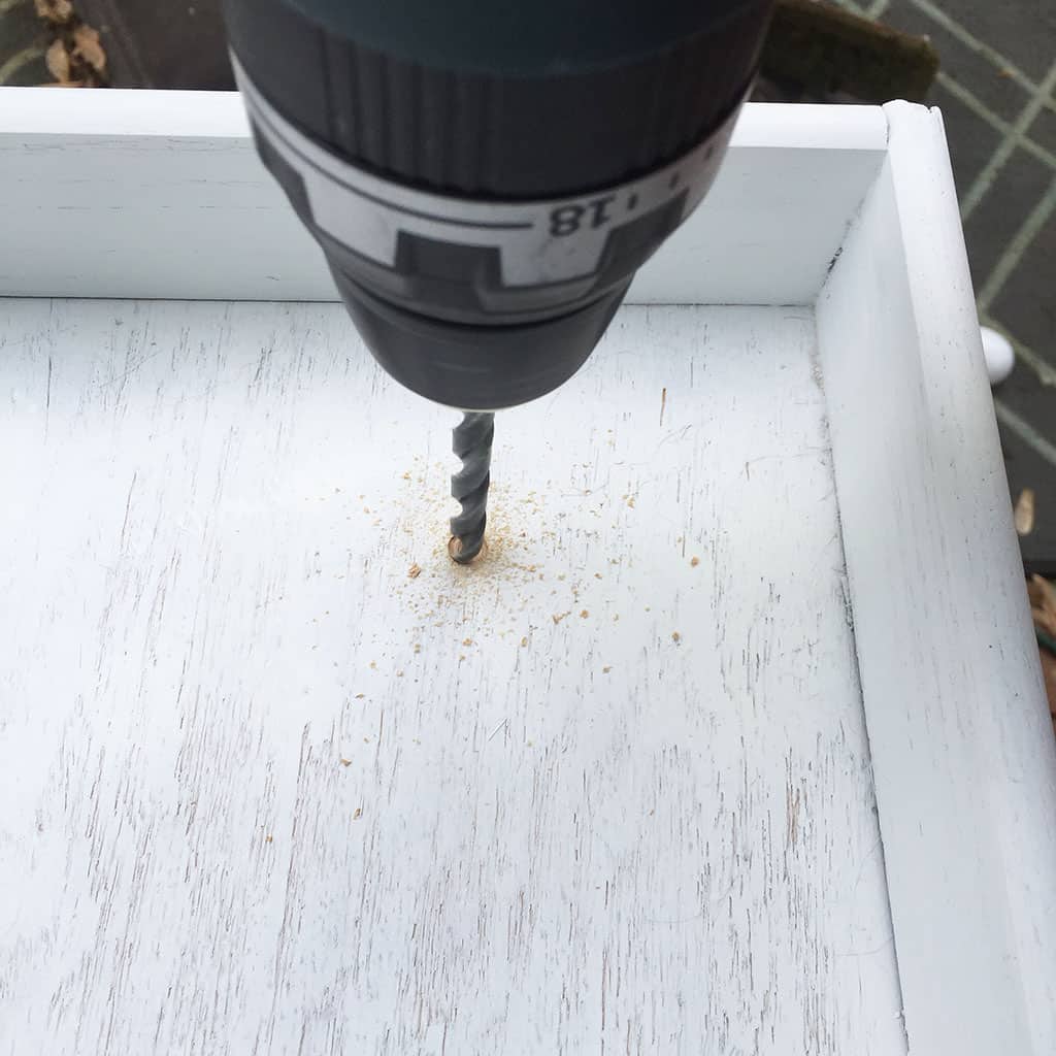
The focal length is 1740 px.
**Question:** How far into the scene is the drill bit at [471, 484], counting from the camera? I need it in meters. Round it.
**Answer:** 0.32 metres.

**Question:** Report the depth value at pixel [1002, 791]. I need it in meters. Round it.
**Answer:** 0.30 metres.

**Question:** Using depth, how far is the drill bit at [471, 484] from pixel [211, 397]? I need it in meters. Round it.
**Answer:** 0.08 metres.

**Question:** Depth of pixel [211, 397] from the viewer? I need it in meters. Round it.
**Answer:** 0.37 metres.

**Question:** Measure pixel [1002, 791] to pixel [941, 870], straight line. I need it in meters. Round it.
**Answer:** 0.02 metres.

**Question:** distance from camera to pixel [941, 870]? I need it in meters. Round it.
**Answer:** 0.31 metres.

